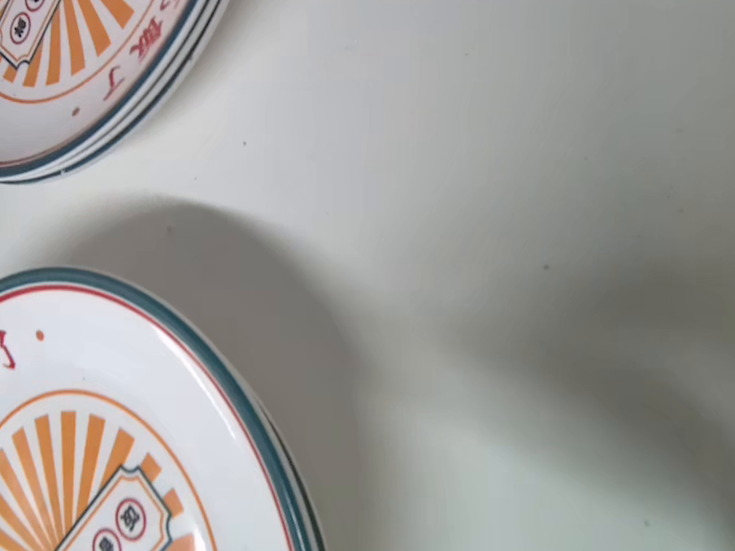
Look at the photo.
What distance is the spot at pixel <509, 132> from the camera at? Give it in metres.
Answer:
0.149 m
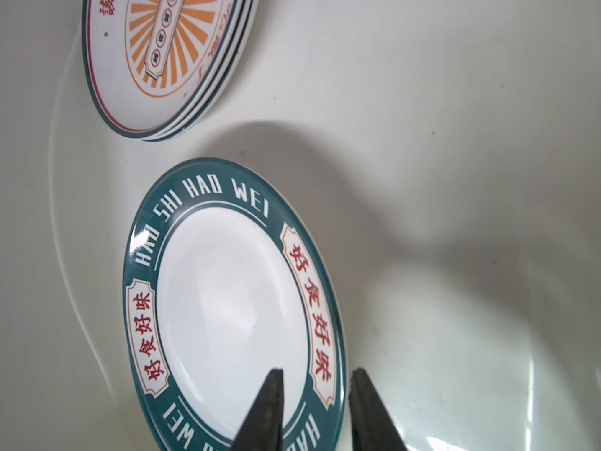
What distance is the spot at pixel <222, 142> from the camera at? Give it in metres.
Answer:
0.191 m
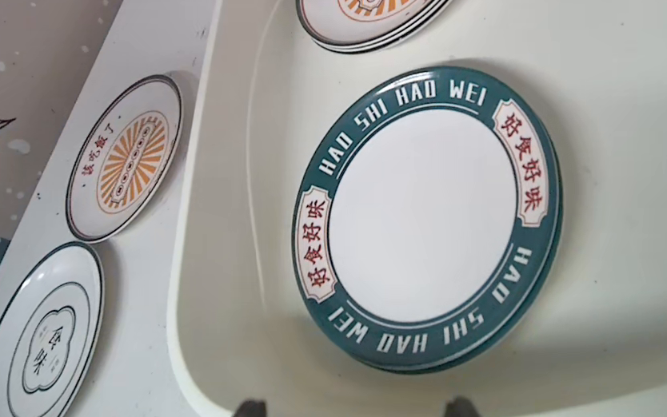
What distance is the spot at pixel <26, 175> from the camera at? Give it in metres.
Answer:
0.770 m
